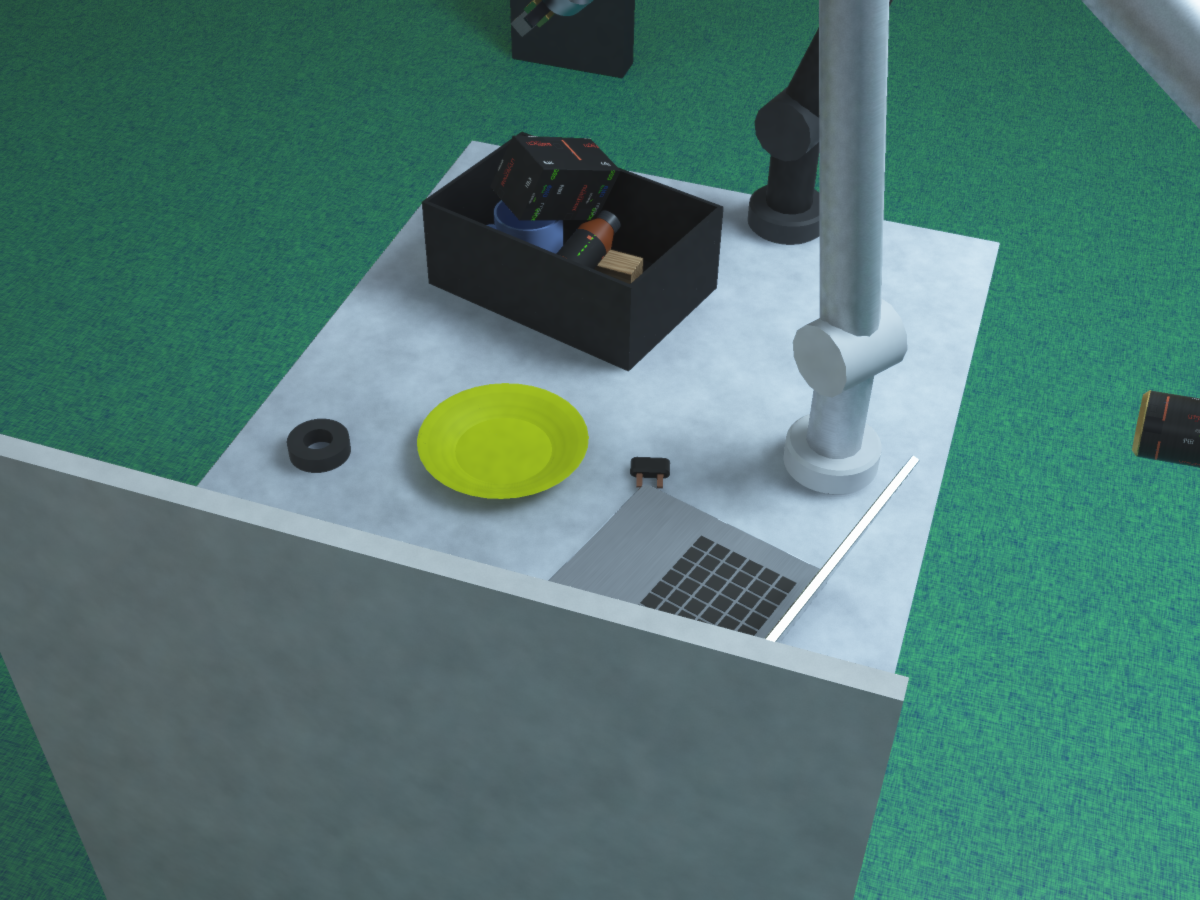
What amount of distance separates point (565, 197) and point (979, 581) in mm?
1304

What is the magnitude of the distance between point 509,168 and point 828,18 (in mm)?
538

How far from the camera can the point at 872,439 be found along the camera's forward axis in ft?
5.007

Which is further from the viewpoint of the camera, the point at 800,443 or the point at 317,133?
the point at 317,133

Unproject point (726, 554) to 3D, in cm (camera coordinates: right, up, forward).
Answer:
(12.7, -10.5, 143.0)

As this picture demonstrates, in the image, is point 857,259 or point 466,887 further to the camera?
point 857,259

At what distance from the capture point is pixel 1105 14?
0.993m

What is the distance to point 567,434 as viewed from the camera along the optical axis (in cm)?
156.0

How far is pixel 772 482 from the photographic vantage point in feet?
5.007

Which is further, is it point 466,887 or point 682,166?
point 682,166

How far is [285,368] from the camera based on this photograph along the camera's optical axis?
3.044 metres

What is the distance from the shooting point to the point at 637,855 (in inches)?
44.74

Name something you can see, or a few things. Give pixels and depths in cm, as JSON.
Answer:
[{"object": "plug", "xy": [650, 469], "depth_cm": 152.0}, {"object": "box", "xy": [554, 178], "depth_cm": 165.2}]

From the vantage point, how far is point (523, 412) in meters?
1.593

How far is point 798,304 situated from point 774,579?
18.62 inches

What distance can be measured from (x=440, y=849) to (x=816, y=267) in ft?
3.013

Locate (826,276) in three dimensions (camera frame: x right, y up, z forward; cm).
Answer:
(21.9, 16.8, 137.6)

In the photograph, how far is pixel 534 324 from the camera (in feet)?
5.607
